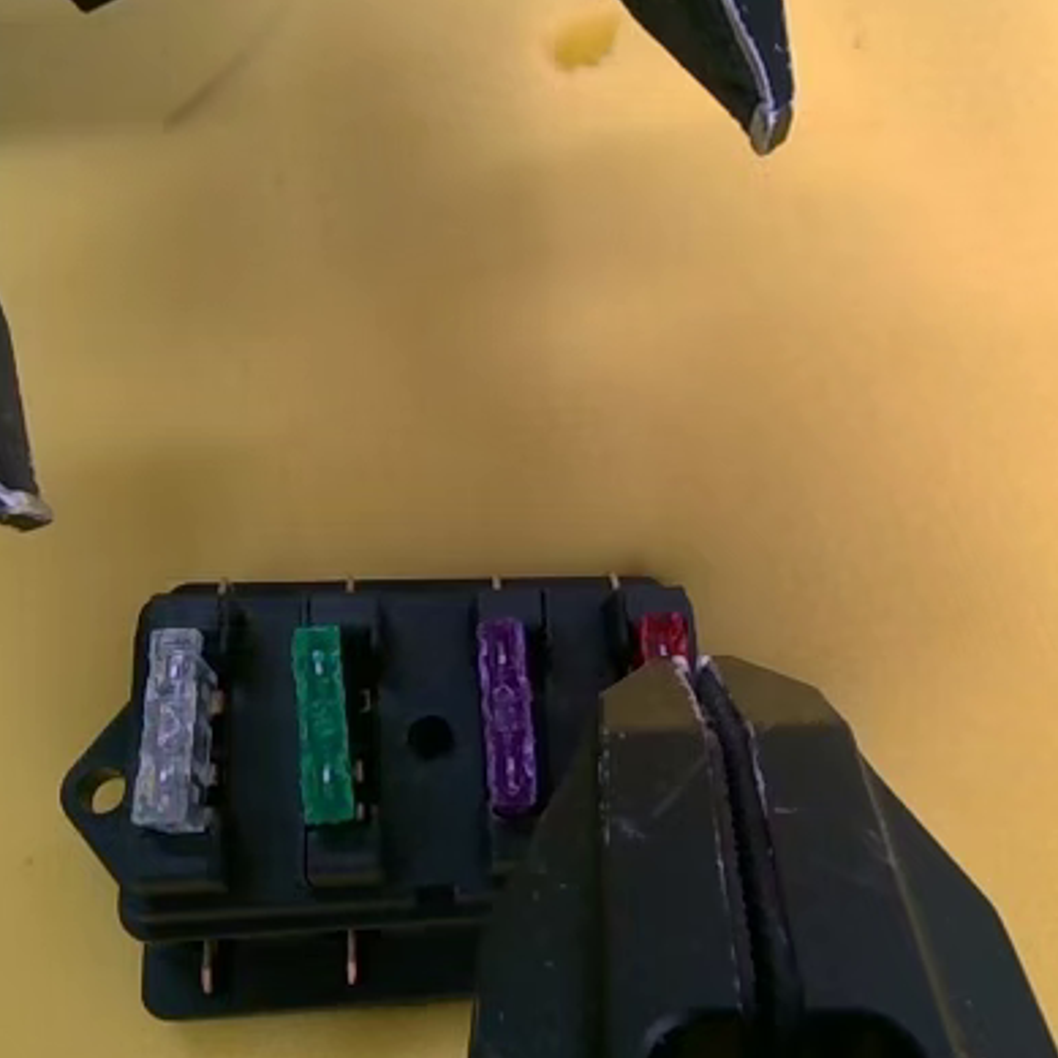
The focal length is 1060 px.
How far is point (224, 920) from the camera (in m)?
0.122
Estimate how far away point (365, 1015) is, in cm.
12.7
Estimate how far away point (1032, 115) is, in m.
0.166
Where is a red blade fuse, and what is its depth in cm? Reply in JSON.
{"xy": [507, 694], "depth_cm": 12.8}
